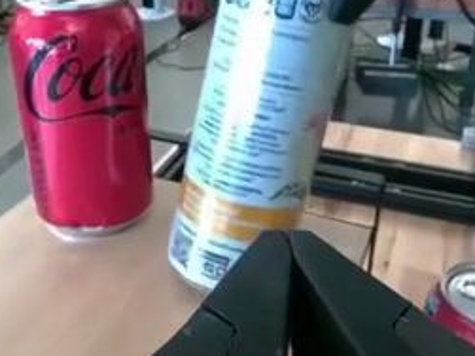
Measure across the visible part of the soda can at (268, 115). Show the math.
True span ~ 5.5 cm
Edges: (200, 101), (324, 128)
Span in pixels = sqrt((324 - 200)**2 + (128 - 101)**2) = 127 px
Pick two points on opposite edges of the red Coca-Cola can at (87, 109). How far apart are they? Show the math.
True span ~ 6.1 cm
Edges: (22, 114), (147, 105)
Span in pixels = sqrt((147 - 22)**2 + (114 - 105)**2) = 125 px
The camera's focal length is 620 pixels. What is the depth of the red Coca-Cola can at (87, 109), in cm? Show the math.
Depth = focal length * true span / span in pixels = 620 * 6.1 / 125 = 30.3 cm
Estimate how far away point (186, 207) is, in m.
0.29
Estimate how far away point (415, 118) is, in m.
2.53
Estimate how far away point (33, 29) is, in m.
0.28
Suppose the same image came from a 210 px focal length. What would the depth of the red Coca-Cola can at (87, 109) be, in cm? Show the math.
Depth = focal length * true span / span in pixels = 210 * 6.1 / 125 = 10.2 cm
